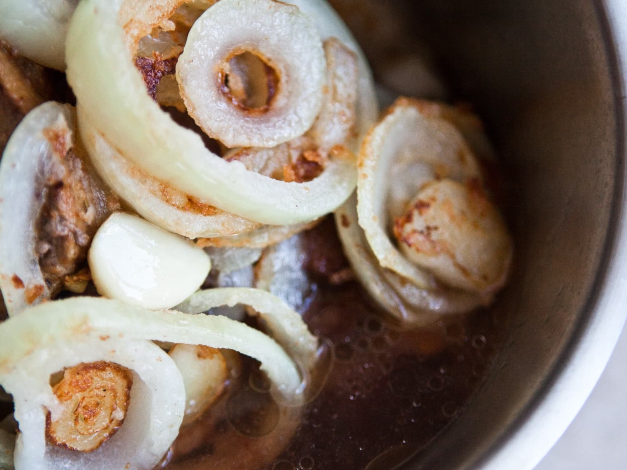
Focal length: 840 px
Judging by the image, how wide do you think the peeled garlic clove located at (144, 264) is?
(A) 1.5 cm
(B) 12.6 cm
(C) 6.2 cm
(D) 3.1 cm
A
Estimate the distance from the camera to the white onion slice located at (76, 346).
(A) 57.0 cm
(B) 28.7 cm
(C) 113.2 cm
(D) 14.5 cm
D
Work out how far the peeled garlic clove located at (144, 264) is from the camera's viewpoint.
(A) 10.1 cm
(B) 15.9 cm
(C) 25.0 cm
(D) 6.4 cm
B
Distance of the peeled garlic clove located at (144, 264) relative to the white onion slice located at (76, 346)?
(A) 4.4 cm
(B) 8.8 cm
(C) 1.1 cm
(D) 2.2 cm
D
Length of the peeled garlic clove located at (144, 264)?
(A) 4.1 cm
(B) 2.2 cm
B
